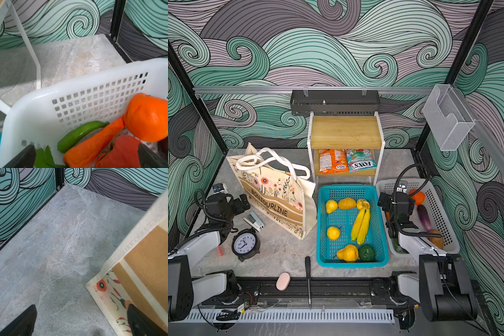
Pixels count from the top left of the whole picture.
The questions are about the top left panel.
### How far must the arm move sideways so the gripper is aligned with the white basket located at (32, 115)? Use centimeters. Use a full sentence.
Taken left-right from the claw, the white basket located at (32, 115) is located 6.3 centimeters to the left.

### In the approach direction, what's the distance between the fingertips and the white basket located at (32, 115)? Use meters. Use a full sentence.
The approach-axis offset between the TCP and the white basket located at (32, 115) is 0.040 meters.

